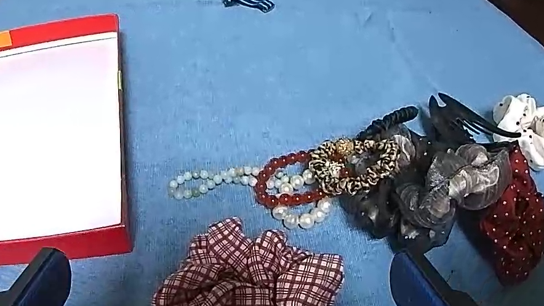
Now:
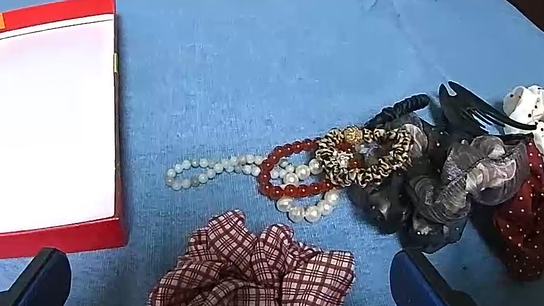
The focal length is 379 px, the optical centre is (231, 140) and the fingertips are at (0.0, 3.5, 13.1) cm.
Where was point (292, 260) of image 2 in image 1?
[285, 263]
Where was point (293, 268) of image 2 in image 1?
[286, 269]
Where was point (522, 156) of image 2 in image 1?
[505, 163]
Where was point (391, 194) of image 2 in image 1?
[379, 201]
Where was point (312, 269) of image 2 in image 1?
[303, 271]
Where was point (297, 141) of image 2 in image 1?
[292, 153]
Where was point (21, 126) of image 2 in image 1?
[30, 140]
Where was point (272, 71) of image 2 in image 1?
[269, 86]
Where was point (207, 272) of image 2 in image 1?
[207, 274]
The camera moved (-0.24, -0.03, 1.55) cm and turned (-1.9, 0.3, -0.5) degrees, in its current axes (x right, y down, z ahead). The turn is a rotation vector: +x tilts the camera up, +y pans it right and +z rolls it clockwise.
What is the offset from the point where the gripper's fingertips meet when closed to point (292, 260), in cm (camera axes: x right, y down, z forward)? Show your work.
Match in image 1: (285, 263)
Lens distortion: small
Corrected for the turn = (285, 263) rotated by (1.9, -0.3, 0.5) degrees = (281, 250)
Parallax in x = 281 - 292 = -11 px
Pixels from centre = 281 - 231 = 50 px
Depth = (focal length · move right - pixels from centre · move ahead) / parallax = (379 · (-0.24) - 50 · 1.55) / (-11) = (-90.96 - 77.5) / (-11) = -168.46 / (-11) = 15.3 cm
Right of the camera ≈ 2.6 cm
Down from the camera ≈ 5.1 cm
Offset = (right, down, depth) - fingertips = (2.6, 5.1, 15.3) - (0.0, 3.5, 13.1) = (2.6, 1.6, 2.2) cm
Is that point where the fingertips would close? no
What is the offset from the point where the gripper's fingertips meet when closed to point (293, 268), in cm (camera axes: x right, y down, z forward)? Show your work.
Match in image 1: (286, 269)
Lens distortion: too large to triangulate
Depth by eye ≈ 16.3 cm
Right of the camera ≈ 2.8 cm
Down from the camera ≈ 5.8 cm
Offset = (right, down, depth) - fingertips = (2.8, 5.8, 16.3) - (0.0, 3.5, 13.1) = (2.8, 2.3, 3.2) cm
Is that point where the fingertips would close? no
